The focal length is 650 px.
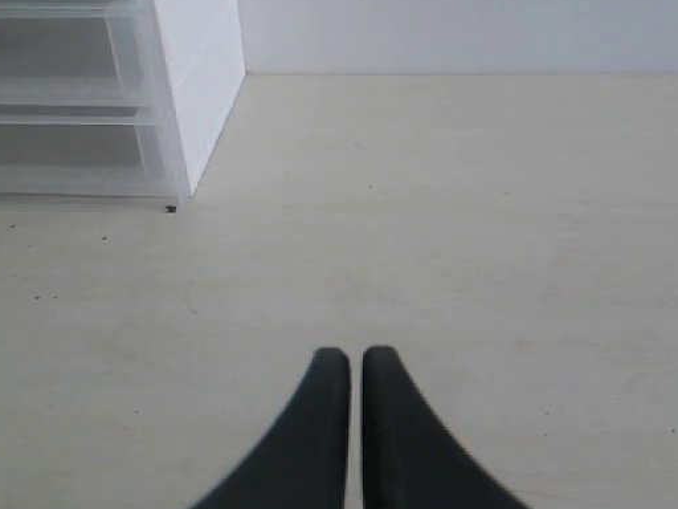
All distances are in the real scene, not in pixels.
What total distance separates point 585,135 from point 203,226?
332mm

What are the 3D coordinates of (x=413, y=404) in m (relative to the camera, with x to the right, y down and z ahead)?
(0.011, 0.022, 0.095)

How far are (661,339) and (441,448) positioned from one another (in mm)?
328

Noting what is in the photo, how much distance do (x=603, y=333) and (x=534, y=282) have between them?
5.3 centimetres

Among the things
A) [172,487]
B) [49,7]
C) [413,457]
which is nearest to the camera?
[413,457]

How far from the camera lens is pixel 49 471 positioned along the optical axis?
12.43 inches

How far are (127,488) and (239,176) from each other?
268 mm

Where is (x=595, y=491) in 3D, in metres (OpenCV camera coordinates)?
(0.115, 0.105, 0.296)

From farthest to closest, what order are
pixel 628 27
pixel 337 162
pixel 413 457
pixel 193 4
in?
pixel 628 27 > pixel 337 162 > pixel 193 4 > pixel 413 457

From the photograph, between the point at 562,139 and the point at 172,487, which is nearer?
the point at 172,487

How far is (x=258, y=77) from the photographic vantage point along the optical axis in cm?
67.1

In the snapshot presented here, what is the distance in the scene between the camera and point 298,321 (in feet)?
1.27

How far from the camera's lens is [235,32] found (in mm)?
618

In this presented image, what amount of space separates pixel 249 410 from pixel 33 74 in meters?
0.27

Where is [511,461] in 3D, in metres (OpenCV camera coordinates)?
(0.081, 0.096, 0.309)

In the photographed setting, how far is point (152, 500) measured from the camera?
0.30 metres

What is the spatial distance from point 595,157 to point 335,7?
0.28m

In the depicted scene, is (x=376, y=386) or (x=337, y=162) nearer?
(x=376, y=386)

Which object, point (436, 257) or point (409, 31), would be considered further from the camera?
point (409, 31)

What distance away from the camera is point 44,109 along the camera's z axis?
1.478 ft

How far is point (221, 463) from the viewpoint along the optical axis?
0.32 metres

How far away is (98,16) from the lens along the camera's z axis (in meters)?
0.40

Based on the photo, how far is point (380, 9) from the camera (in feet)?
2.04
